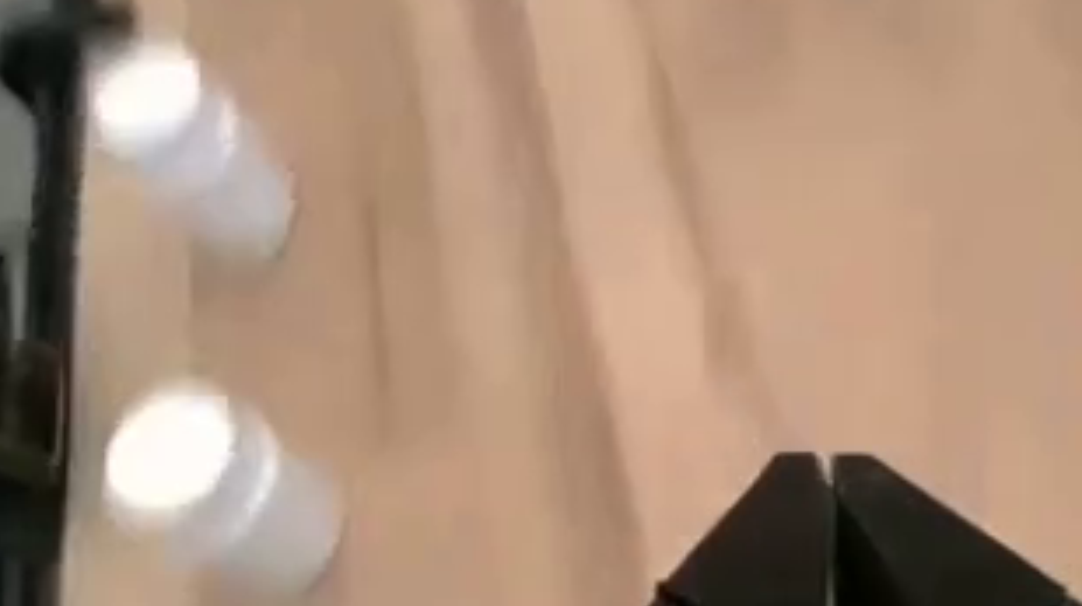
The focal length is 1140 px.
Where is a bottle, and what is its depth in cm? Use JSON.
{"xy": [208, 488], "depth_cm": 29.6}
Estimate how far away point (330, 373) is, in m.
0.373
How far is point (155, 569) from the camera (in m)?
0.348
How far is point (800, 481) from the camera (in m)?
0.098
